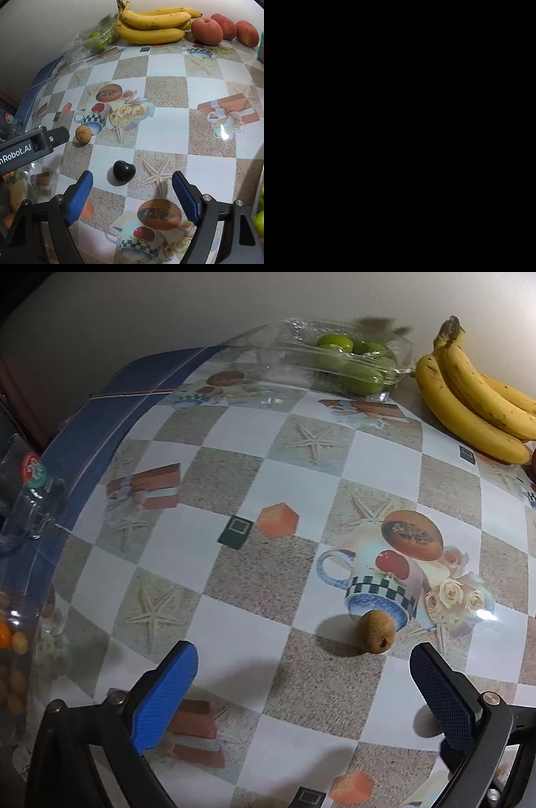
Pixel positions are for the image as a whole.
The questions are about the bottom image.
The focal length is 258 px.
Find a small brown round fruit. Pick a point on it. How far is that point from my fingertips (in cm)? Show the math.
Where the fingertips would meet: pixel (302, 634), depth ≈ 13.1 cm
Small brown round fruit: pixel (376, 632), depth ≈ 14.0 cm
Ahead = object depth − fingertip depth = 14.0 − 13.1 = 0.9 cm
Right of the fingertips ≈ 4.2 cm
Down from the fingertips ≈ 0.2 cm
Total distance = √(ahead² + right² + down²) = √(0.9² + 4.2² + 0.2²) = 4.3 cm
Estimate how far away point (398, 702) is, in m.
0.146
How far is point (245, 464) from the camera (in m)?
0.202
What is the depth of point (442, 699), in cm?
7.8
